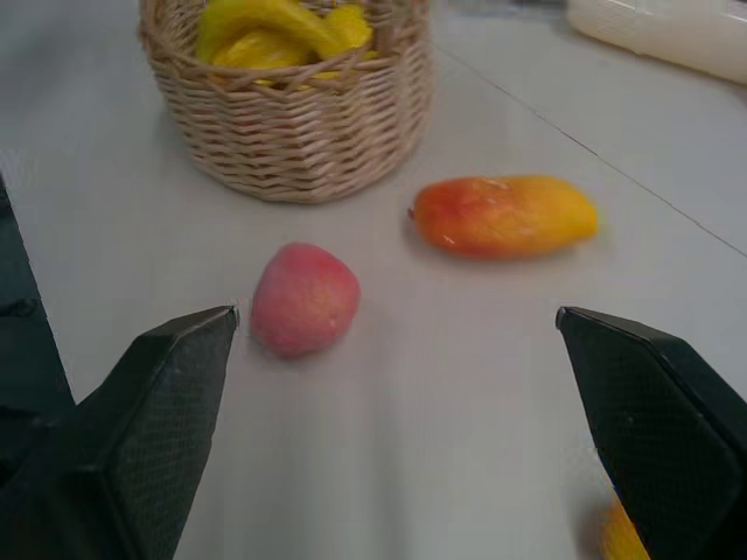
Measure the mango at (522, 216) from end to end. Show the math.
Actual size ≈ 11.5 cm
Edges: (415, 221), (597, 213)
Apparent size = √((597 − 415)² + (221 − 213)²) = 182 px
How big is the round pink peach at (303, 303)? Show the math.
Actual size ≈ 6.3 cm
Edges: (278, 354), (329, 253)
Apparent size = √((329 − 278)² + (354 − 253)²) = 113 px
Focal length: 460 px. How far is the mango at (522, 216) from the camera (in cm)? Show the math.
Depth = focal length × actual size / apparent size = 460 × 11.5 / 182 = 29.1 cm
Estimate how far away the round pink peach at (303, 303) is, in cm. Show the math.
Depth = focal length × actual size / apparent size = 460 × 6.3 / 113 = 25.6 cm
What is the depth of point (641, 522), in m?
0.07
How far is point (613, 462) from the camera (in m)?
0.08
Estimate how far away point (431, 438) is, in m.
0.24
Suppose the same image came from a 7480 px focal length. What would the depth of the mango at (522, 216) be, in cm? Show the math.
Depth = focal length × actual size / apparent size = 7480 × 11.5 / 182 = 472.6 cm
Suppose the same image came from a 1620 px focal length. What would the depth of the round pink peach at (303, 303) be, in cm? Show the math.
Depth = focal length × actual size / apparent size = 1620 × 6.3 / 113 = 90.3 cm
